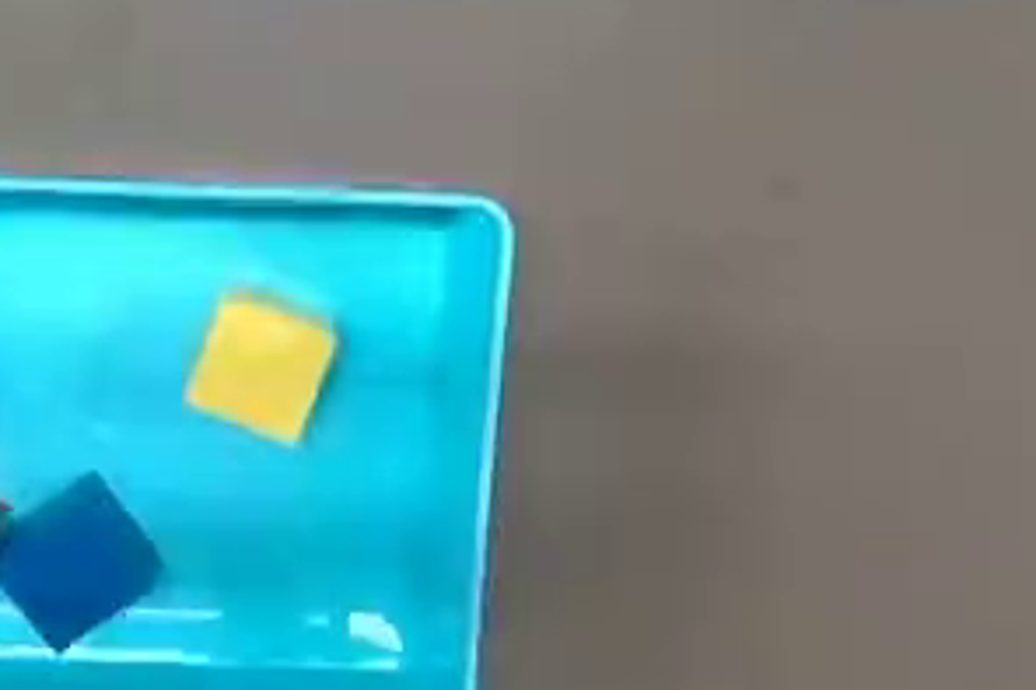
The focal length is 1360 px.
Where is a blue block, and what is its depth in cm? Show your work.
Position in the image: (75, 562)
Endpoints: (13, 601), (135, 519)
Apparent size = sqrt((135 - 13)**2 + (601 - 519)**2) = 147 px
Actual size ~ 6.1 cm
Distance from the camera = focal length * actual size / apparent size = 1360 * 6.1 / 147 = 56.4 cm
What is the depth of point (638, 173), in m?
0.592
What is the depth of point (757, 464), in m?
0.623
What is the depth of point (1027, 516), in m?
0.636
